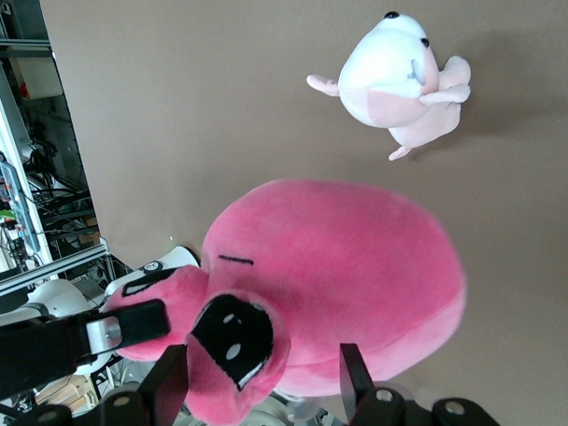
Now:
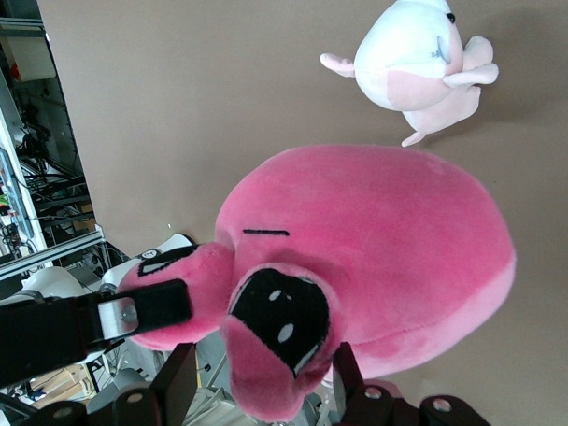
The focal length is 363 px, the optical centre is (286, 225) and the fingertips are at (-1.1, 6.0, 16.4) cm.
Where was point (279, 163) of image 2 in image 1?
[257, 196]
